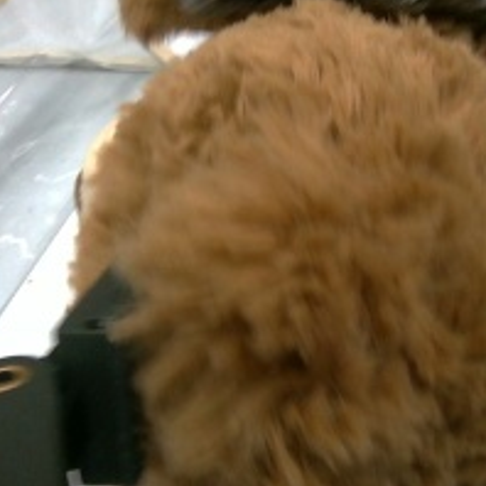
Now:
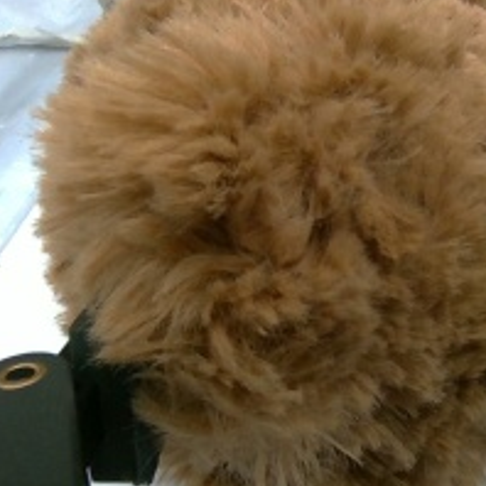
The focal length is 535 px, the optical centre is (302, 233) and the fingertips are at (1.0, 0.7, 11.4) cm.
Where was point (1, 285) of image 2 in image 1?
[33, 299]
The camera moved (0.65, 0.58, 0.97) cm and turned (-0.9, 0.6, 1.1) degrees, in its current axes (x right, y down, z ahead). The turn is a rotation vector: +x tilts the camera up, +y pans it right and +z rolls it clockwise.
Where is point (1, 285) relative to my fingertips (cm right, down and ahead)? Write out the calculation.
Match in image 1: (33, 299)
Lens distortion: small
Without the rotation = (33, 299) rotated by (0.9, -0.6, -1.1) degrees = (28, 296)
Shift in x = 28 - 1 = 27 px
Pixels from centre = 28 - 302 = -274 px
Depth = (focal length × move right - pixels from centre × move ahead) / shift = (535 × 0.65 - (-274) × 0.97) / 27 = (347.75 - (-265.78)) / 27 = 613.53 / 27 = 22.7 cm
Right of the camera = (x - centre x) × depth / focal length = (1 - 302) × 22.7 / 535 = -12.8 cm
Down from the camera = (y - centre y) × depth / focal length = (285 - 233) × 22.7 / 535 = 2.2 cm
Offset = (right, down, depth) - fingertips = (-12.8, 2.2, 22.7) - (1.0, 0.7, 11.4) = (-13.8, 1.5, 11.3) cm
Between the fingers? no
